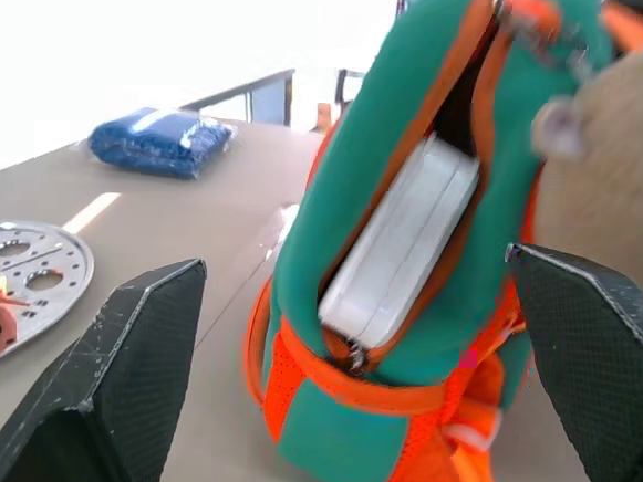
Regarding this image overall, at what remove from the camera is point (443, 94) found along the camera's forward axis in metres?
0.133

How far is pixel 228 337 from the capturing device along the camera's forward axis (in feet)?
1.170

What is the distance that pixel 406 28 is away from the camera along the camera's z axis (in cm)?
13.2

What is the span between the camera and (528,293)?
95 millimetres

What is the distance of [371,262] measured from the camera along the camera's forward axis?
0.145 m

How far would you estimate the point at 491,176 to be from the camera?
14.0cm

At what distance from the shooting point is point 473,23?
0.417ft

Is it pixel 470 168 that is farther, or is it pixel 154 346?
pixel 470 168

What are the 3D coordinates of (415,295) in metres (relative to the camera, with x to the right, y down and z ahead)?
(0.032, 0.019, 0.147)

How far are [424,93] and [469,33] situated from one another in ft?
0.068

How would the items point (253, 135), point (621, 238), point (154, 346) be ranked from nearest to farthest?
point (154, 346)
point (621, 238)
point (253, 135)

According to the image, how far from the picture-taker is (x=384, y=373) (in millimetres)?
172

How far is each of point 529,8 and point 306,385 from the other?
0.532ft

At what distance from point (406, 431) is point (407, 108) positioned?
0.136m

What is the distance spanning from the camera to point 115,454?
2.38 inches

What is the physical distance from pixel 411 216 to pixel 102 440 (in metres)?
0.108

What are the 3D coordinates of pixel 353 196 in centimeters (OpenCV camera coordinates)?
(1.0, -1.5, 14.4)

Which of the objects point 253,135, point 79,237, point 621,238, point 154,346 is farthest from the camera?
point 253,135

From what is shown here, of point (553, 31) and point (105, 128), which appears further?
point (105, 128)

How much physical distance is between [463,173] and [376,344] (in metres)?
0.065

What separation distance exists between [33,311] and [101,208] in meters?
0.224

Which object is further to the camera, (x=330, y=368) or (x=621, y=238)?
(x=330, y=368)

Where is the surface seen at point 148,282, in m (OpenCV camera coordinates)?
(-0.031, 0.008, 0.079)
